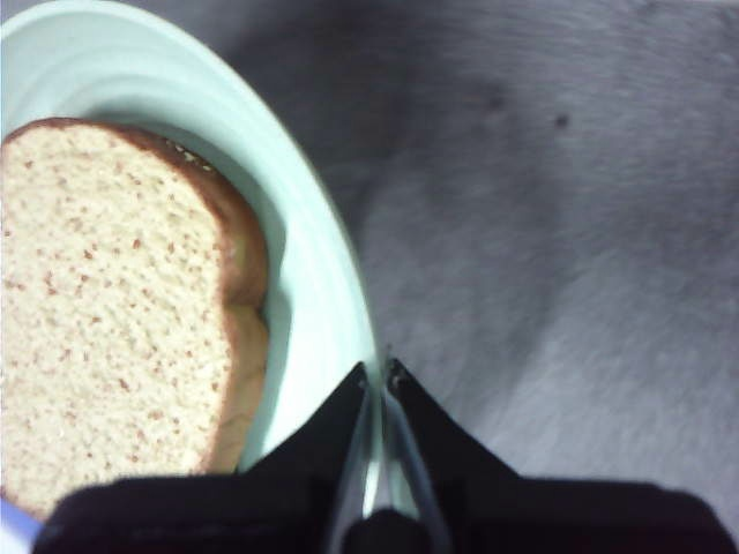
3D dist the spot at pixel (477,118) to the bread at (105,300):
140 mm
measured distance the spot at pixel (340,438) to the spot at pixel (686,161):
140 mm
the spot at pixel (107,395) observed depth:
174 mm
the spot at pixel (477,118) depth (from camera):
187 mm
sensor-to-bread at (105,300) distance:
168 mm
camera proximity the spot at pixel (340,438) vs the spot at pixel (664,402):
The spot at pixel (340,438)
